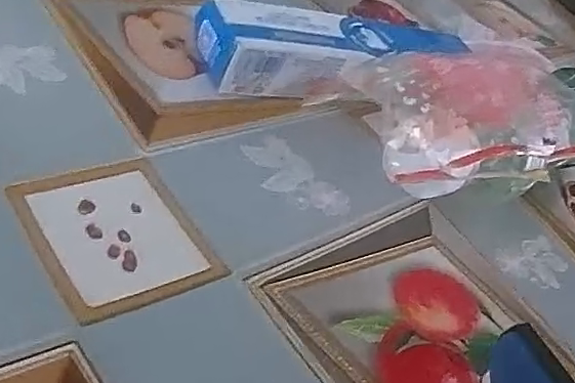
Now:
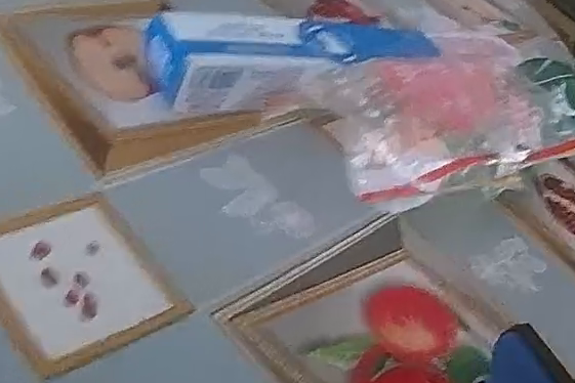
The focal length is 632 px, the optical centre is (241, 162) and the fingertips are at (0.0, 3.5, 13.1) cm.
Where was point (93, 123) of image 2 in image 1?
[141, 95]
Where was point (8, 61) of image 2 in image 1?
[62, 33]
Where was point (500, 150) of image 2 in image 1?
[528, 143]
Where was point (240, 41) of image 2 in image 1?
[286, 29]
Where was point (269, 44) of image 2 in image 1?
[313, 34]
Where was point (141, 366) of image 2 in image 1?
[176, 320]
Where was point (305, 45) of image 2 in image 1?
[348, 38]
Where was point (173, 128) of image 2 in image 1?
[217, 106]
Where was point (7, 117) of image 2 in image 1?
[59, 83]
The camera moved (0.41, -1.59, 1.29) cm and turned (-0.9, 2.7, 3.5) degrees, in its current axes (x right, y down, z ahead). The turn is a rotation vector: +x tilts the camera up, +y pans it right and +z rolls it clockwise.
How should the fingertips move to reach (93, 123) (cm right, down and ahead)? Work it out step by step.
Match in image 1: (141, 95)
Lens distortion: small
Corrected for the turn = (141, 95) rotated by (0.9, -2.7, -3.5) degrees = (106, 92)
Parallax in y = 92 - 123 = -31 px
Pixels from centre = 92 - 162 = -70 px
Depth = (focal length * move down - pixels from centre * move ahead) / parallax = (632 * (-1.59) - (-70) * 1.29) / (-31) = (-1004.88 - (-90.3)) / (-31) = -914.58 / (-31) = 29.5 cm
Right of the camera = (x - centre x) * depth / focal length = (93 - 241) * 29.5 / 632 = -6.9 cm
Down from the camera = (y - centre y) * depth / focal length = (123 - 162) * 29.5 / 632 = -1.8 cm
From the fingertips = (right, down, depth) - fingertips = (-6.9, -1.8, 29.5) - (0.0, 3.5, 13.1) = (-6.9, -5.3, 16.4) cm
If I closed now, would that point be between the fingertips? no
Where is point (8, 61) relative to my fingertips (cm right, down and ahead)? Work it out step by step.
Match in image 1: (62, 33)
Lens distortion: large, but it has little effect on this depth
Corrected for the turn = (62, 33) rotated by (0.9, -2.7, -3.5) degrees = (21, 33)
Parallax in y = 33 - 61 = -28 px
Pixels from centre = 33 - 162 = -129 px
Depth = (focal length * move down - pixels from centre * move ahead) / parallax = (632 * (-1.59) - (-129) * 1.29) / (-28) = (-1004.88 - (-166.41)) / (-28) = -838.47 / (-28) = 29.9 cm
Right of the camera ≈ -11.7 cm
Down from the camera ≈ -5.1 cm
From the fingertips = (right, down, depth) - fingertips = (-11.7, -5.1, 29.9) - (0.0, 3.5, 13.1) = (-11.7, -8.6, 16.8) cm
If I closed now, would that point be between the fingertips? no
